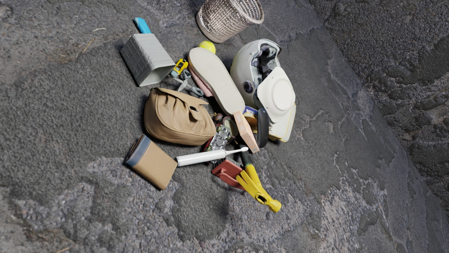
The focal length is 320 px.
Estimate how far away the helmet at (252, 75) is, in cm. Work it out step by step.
Opposite edges: (278, 45), (245, 104)
Real size across the line of sight ≈ 24.9 cm
Size in the image = √((278 - 245)² + (104 - 45)²) = 68 px
Depth = focal length × real size / size in the image = 320 × 24.9 / 68 = 117.2 cm
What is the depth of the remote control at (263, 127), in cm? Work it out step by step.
Opposite edges: (263, 107), (263, 147)
Real size across the line of sight ≈ 13.3 cm
Size in the image = 147 - 107 = 40 px
Depth = focal length × real size / size in the image = 320 × 13.3 / 40 = 106.4 cm
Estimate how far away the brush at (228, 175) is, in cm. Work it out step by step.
Opposite edges: (212, 168), (245, 189)
Real size across the line of sight ≈ 11.2 cm
Size in the image = √((245 - 212)² + (189 - 168)²) = 39 px
Depth = focal length × real size / size in the image = 320 × 11.2 / 39 = 91.9 cm
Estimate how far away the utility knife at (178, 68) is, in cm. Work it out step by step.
Opposite edges: (185, 60), (171, 76)
Real size across the line of sight ≈ 6.5 cm
Size in the image = √((185 - 171)² + (76 - 60)²) = 21 px
Depth = focal length × real size / size in the image = 320 × 6.5 / 21 = 99.0 cm
